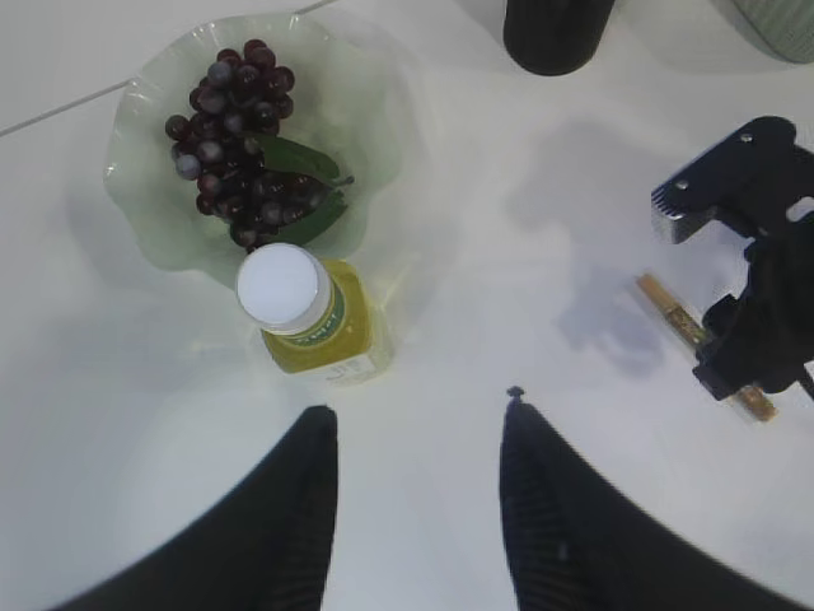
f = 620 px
Input: Before grasping the bottle seen at (x=312, y=320), should you move the gripper right?
Output: no
Input: gripper pushed 0.2 metres where it points... still short of the bottle seen at (x=312, y=320)?
Output: no
